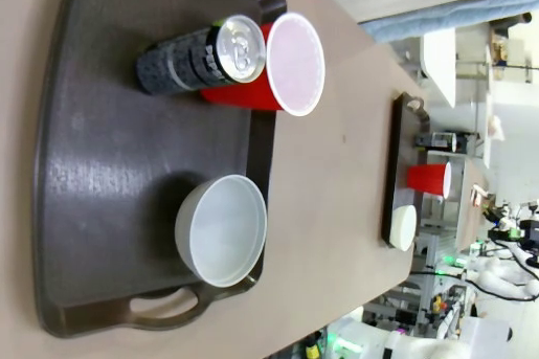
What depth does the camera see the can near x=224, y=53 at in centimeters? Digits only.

24.3

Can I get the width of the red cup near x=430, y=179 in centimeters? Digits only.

7.6

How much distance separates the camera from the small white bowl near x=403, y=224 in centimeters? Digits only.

90.6

